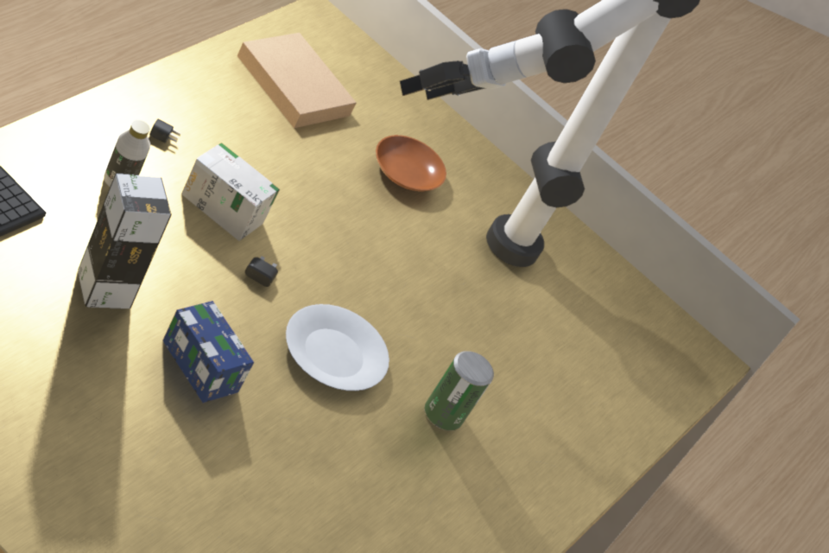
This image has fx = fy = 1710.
depth of the bottle seen at (129, 151)
Roughly is fine. Tell me briefly.
Answer:
Approximately 2.6m.
Please compute the straight-line distance between the bowl seen at (410, 162) and the bottle seen at (129, 151). Roughly is fine. Tell me briefly.
Answer:
That's roughly 0.6m.
Compute the depth of the box seen at (207, 351) in camera coordinates. Roughly is fine. Tell me briefly.
Answer:
Somewhere near 2.5m.
